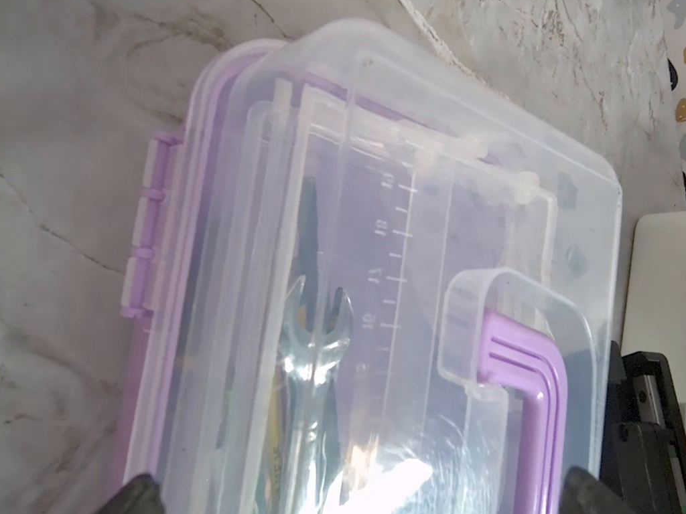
1. Does the spot at pixel (x=100, y=354) appear deeper in the image than the spot at pixel (x=468, y=43)?
no
2. From where this photo was taken, how far away is the spot at pixel (x=61, y=356)? Roughly is fine. Say it as you would aloud.
eighteen centimetres
3. Give me the depth of the spot at pixel (x=634, y=217). Roughly is fine. Say it as you would aloud.
forty-four centimetres
4. How far apart are the spot at pixel (x=634, y=217) and the spot at pixel (x=662, y=51) in real space, point to point? Roughly is fine. Say it as you would aloud.
eighteen centimetres
5. Can you tell me which is farther away, the spot at pixel (x=662, y=51) or the spot at pixel (x=213, y=8)?
the spot at pixel (x=662, y=51)
6. In this picture, how far from the camera is the spot at pixel (x=85, y=8)? Roughly is fine. Say it as you would aloud.
seventeen centimetres
